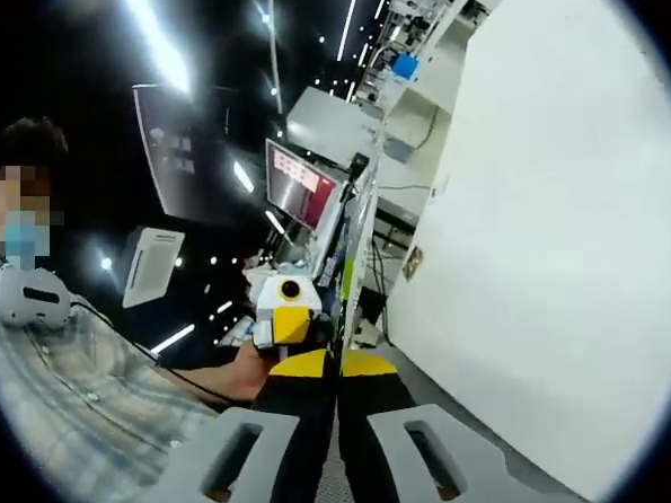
How far would I have to move to get from the lit red-and-white screen at x=299, y=179 to the point at x=423, y=107 in a straight line? Answer in a sentence.
As the crow flies, the lit red-and-white screen at x=299, y=179 to the point at x=423, y=107 is 3.56 meters.

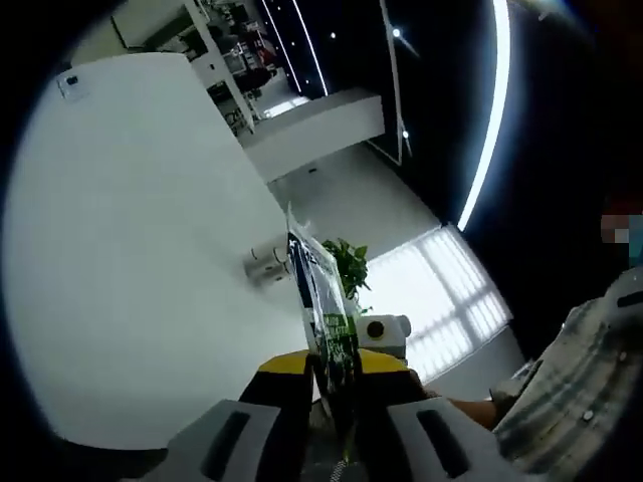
How far would I have to move to get from the point at x=318, y=322 to the green leafy plant at x=347, y=264 in a straight line? Answer in a sentence.
As the crow flies, the point at x=318, y=322 to the green leafy plant at x=347, y=264 is 1.09 meters.

